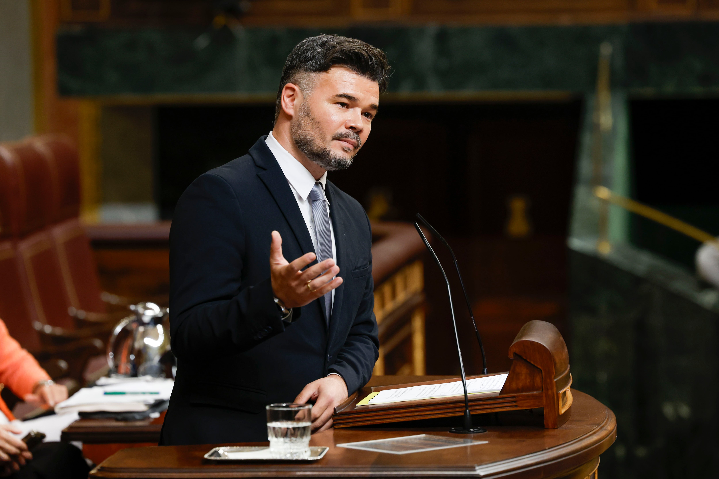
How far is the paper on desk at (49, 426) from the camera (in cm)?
998.4
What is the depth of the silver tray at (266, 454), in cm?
885.2
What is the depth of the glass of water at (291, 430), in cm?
885.2
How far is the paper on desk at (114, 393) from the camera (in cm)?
982.0
